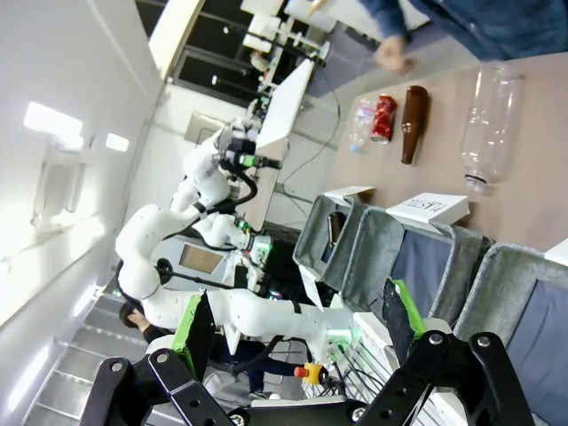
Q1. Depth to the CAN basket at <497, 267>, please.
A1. ~0.353 m

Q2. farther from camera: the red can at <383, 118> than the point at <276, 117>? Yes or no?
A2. no

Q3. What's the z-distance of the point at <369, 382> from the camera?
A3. ~0.801 m

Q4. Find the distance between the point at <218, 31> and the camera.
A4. ~4.732 m

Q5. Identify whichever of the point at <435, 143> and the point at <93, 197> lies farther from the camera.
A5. the point at <93, 197>

